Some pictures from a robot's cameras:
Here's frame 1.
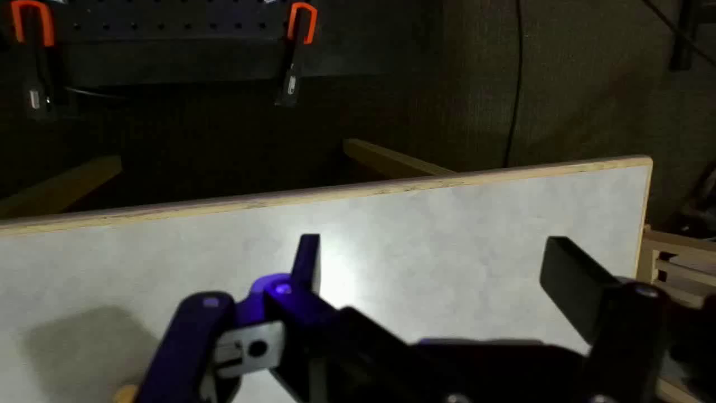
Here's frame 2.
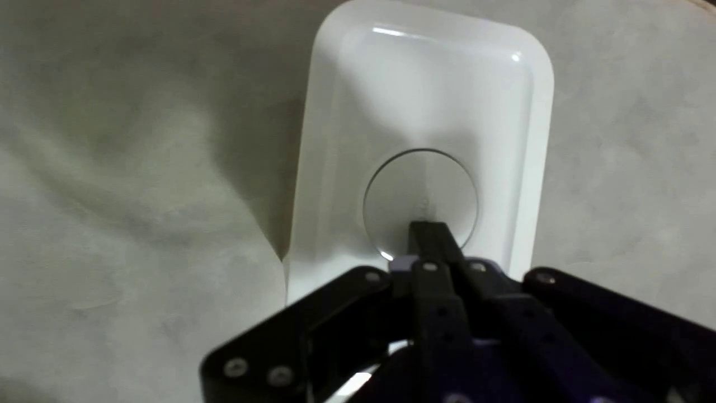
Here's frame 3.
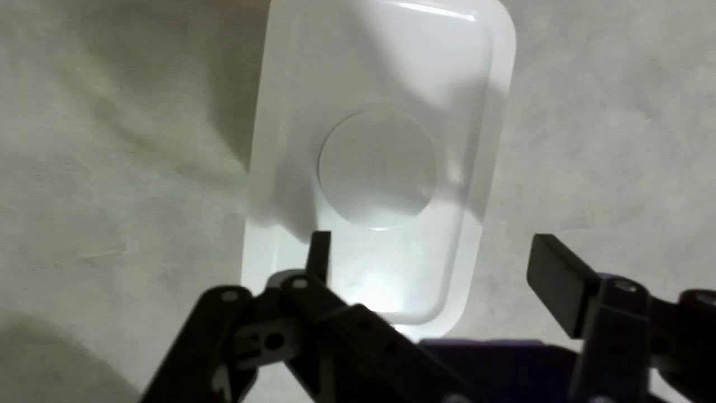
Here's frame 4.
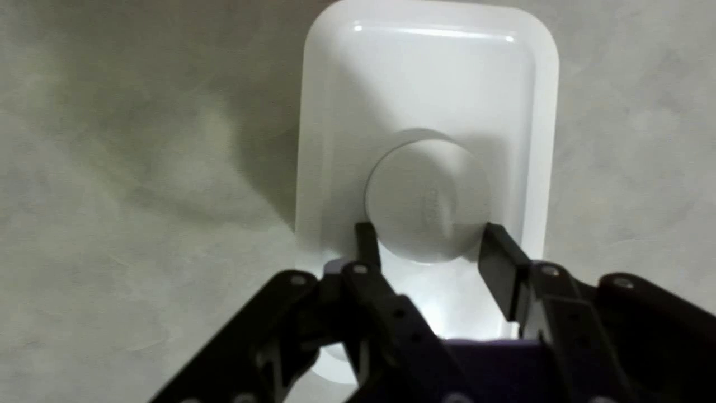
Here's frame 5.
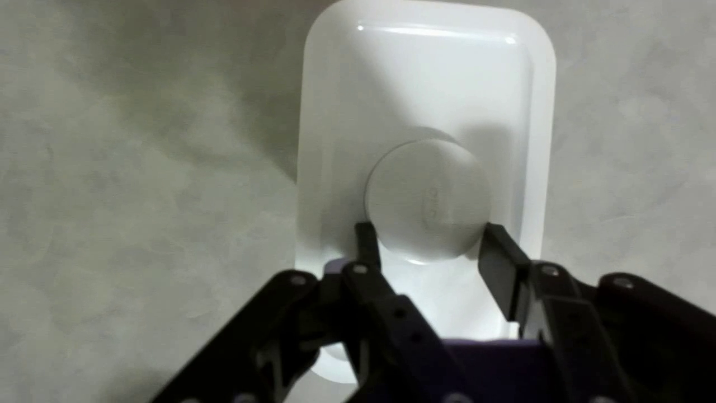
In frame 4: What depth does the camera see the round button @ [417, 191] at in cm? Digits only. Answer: 16
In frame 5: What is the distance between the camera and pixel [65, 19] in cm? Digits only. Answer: 36
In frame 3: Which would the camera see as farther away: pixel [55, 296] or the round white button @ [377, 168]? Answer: pixel [55, 296]
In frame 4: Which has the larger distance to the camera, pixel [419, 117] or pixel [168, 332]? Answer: pixel [168, 332]
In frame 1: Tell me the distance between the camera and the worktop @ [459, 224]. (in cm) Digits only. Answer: 56
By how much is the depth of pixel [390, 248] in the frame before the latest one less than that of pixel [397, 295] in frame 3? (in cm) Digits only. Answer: 3
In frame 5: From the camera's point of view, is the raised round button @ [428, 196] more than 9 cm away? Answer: Yes.
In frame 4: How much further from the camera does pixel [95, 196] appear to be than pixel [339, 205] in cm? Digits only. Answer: 15
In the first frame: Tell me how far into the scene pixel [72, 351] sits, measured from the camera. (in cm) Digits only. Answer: 46
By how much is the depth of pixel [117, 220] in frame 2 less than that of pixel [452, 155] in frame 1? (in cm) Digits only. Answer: 114
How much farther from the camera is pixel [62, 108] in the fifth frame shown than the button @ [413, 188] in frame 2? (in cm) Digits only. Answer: 19
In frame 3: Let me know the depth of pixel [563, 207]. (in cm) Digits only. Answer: 37
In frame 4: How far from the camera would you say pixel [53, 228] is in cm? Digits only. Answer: 31
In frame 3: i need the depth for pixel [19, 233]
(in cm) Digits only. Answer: 32
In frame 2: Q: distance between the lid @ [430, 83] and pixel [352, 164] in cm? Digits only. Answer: 5
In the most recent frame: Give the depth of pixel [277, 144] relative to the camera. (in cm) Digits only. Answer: 38
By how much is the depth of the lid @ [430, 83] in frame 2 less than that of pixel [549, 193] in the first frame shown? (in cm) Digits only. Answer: 41
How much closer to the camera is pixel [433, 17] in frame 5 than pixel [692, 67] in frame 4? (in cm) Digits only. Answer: 18
